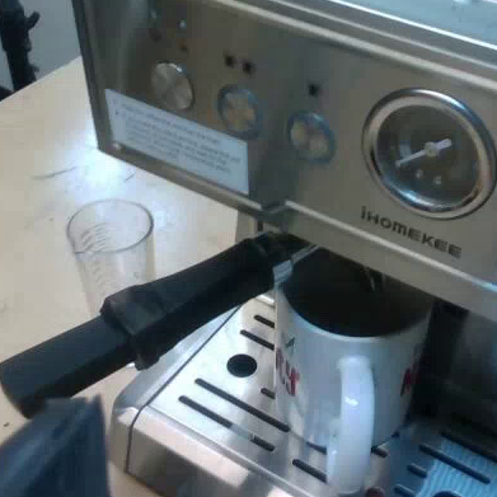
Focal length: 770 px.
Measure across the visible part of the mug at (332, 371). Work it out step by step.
Real size ≈ 7.8 cm
Opposite edges: (275, 356), (410, 393)
Apparent size = √((410 − 275)² + (393 − 356)²) = 140 px
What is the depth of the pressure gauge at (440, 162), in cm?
25.3
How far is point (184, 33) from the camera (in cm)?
27.9
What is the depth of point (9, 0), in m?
1.238
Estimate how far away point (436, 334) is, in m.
0.452
